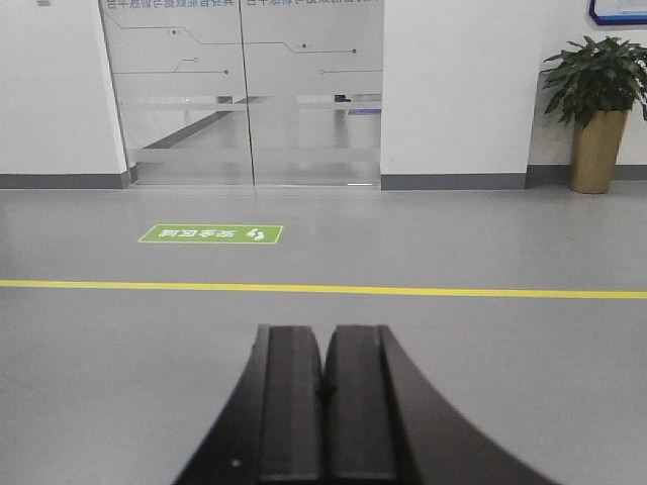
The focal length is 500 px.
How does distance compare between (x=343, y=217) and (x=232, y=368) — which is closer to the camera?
(x=232, y=368)

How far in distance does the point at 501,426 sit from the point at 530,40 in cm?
249.1

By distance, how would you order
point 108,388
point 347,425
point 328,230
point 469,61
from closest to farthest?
1. point 347,425
2. point 108,388
3. point 328,230
4. point 469,61

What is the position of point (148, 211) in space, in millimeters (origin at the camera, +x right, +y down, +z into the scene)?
(-1071, -88, 3058)

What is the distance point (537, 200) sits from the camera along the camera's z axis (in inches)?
118.33

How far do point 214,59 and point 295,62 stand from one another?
1.767ft

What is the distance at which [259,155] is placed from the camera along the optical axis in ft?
11.413

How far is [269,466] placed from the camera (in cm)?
8.8

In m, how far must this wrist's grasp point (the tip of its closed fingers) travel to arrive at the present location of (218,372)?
1.547

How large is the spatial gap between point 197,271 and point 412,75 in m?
1.848

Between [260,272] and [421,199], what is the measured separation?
1300 mm

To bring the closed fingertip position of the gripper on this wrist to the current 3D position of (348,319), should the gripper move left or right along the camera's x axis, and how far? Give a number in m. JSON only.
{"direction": "right", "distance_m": 0.092}

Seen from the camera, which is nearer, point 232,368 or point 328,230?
point 232,368

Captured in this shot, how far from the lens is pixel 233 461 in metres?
0.088

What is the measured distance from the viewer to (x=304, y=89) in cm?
331.0

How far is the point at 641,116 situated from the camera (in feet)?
10.590

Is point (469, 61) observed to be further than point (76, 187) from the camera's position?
No

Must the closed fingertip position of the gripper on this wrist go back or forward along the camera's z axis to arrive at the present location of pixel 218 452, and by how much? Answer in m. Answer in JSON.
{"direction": "back", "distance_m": 0.031}

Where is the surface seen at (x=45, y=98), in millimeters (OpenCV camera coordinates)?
(-1881, -867, 3408)

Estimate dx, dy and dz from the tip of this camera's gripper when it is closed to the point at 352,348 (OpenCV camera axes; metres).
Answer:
(0.006, -0.005, -0.017)

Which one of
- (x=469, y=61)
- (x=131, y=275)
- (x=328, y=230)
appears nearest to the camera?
(x=131, y=275)

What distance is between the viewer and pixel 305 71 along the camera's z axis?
10.728ft

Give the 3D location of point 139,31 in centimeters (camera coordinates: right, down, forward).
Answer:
(-120.9, -127.8, 329.5)

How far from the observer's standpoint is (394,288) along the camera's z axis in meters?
2.045

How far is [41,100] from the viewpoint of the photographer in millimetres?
3415

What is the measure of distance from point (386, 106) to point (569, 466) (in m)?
2.440

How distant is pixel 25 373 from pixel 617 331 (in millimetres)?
1961
